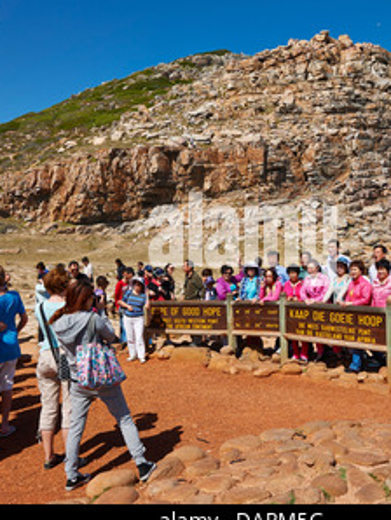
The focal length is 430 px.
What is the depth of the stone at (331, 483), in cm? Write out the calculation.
Edges: (311, 484), (347, 484)
Real size ≈ 36.3 cm
Size in the image = 347 - 311 = 36 px
Distance = focal length * real size / size in the image = 430 * 36.3 / 36 = 433.6 cm
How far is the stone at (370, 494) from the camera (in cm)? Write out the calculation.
Edges: (354, 495), (385, 492)
Real size ≈ 31.1 cm
Size in the image = sqrt((385 - 354)^2 + (495 - 492)^2) = 31 px
Distance = focal length * real size / size in the image = 430 * 31.1 / 31 = 431.4 cm
